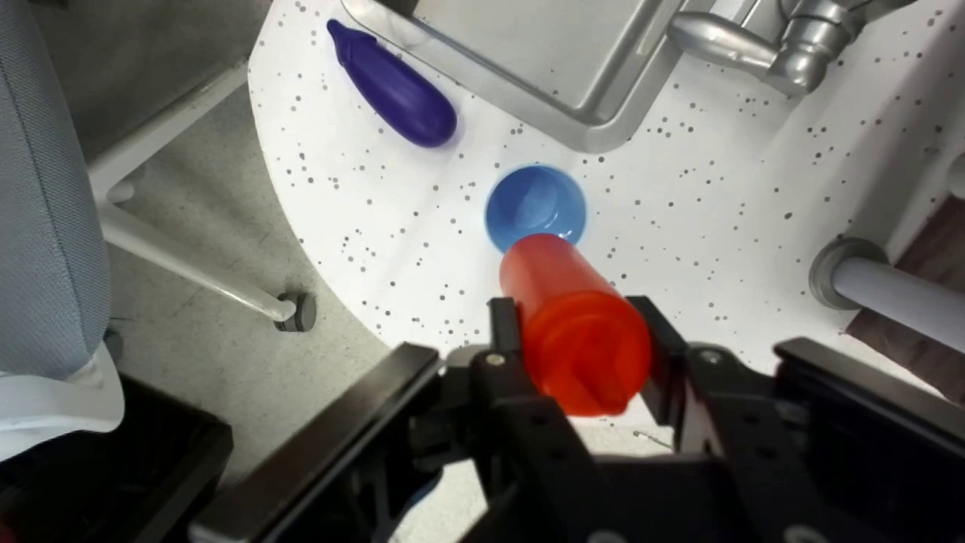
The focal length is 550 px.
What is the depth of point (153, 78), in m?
0.83
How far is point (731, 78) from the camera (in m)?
0.30
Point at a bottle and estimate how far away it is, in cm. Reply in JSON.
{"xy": [588, 351], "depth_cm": 14.1}
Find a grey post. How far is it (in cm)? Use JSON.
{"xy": [897, 299], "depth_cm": 27.9}
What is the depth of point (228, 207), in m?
0.88
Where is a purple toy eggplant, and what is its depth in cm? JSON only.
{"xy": [396, 95], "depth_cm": 28.5}
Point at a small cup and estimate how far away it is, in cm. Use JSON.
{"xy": [537, 197], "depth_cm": 25.1}
